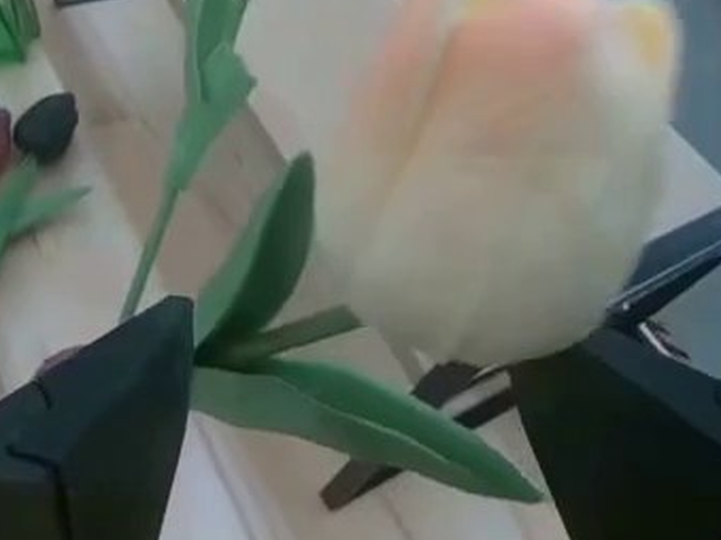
<question>With the gripper at the image centre, which of its sides is more likely to bump the black tulip at pixel (45, 126), left or right?
[1] left
[2] right</question>
<answer>1</answer>
<question>Someone ordered these by distance from the lens, farthest first: the black tulip at pixel (45, 126), then the cream tulip at pixel (507, 158). Is that wrong or correct?
[1] correct
[2] wrong</question>
<answer>1</answer>
<question>To move the cream tulip at pixel (507, 158) farther from the middle of the picture, which way would it have to go, right or left?
[1] right
[2] left</question>
<answer>1</answer>
<question>Would pulling the black tulip at pixel (45, 126) to the left bring it closer to the centre of the photo?
[1] yes
[2] no</question>
<answer>2</answer>
<question>If you swept your gaze across the photo from one side edge to the other, which edge, left or right, should you start from to reach the cream tulip at pixel (507, 158) as late as possible?
[1] left
[2] right</question>
<answer>1</answer>
